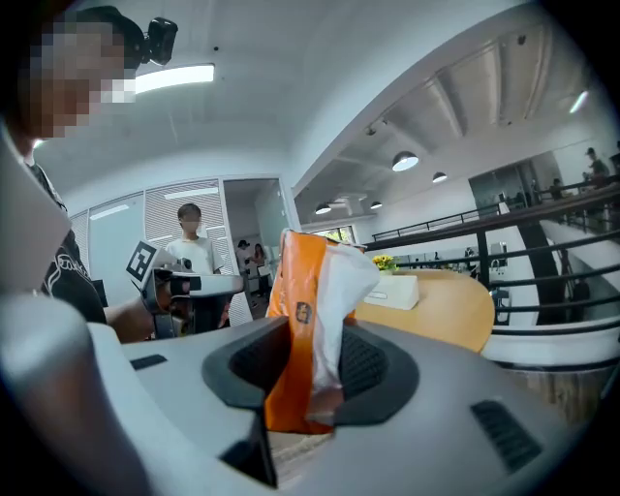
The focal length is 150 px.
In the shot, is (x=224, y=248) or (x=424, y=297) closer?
(x=424, y=297)

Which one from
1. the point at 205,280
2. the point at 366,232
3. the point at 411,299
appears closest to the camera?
the point at 205,280

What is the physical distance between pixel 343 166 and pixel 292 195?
9.112 feet

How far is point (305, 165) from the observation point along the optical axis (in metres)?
1.732

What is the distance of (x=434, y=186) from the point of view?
4074 mm

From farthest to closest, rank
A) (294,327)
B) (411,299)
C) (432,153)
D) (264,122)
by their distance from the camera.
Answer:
(432,153) > (264,122) > (411,299) > (294,327)

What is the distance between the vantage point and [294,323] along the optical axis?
3.87 inches

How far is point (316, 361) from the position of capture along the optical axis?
0.299ft

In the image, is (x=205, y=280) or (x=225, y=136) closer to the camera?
(x=205, y=280)

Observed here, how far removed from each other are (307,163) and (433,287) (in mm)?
1788

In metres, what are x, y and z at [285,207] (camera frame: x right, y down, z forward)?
(-0.375, -0.554, 2.055)

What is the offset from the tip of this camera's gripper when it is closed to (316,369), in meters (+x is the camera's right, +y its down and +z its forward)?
(0.011, 0.039, -0.017)

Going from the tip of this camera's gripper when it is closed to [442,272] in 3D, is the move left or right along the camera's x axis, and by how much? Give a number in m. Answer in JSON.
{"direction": "right", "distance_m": 0.731}

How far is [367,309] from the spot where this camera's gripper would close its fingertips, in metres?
0.560

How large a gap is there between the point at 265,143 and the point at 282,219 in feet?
4.138

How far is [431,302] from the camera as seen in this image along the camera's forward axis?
1.456 feet

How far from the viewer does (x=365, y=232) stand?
6.642 meters

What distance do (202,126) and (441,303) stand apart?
3134 mm

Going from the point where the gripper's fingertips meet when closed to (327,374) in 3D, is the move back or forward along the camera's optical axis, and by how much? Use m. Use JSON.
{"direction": "back", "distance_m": 0.020}

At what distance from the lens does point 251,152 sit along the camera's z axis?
1869mm

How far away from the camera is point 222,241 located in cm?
159.5

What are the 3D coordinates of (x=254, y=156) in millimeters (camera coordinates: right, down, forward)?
(-842, -1327, 1887)

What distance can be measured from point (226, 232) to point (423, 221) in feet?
20.349

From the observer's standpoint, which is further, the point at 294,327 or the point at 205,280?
the point at 205,280

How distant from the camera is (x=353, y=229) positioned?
21.018 ft

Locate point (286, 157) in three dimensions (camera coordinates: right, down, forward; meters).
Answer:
(-0.402, -1.427, 2.127)

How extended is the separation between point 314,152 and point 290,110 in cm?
109.3
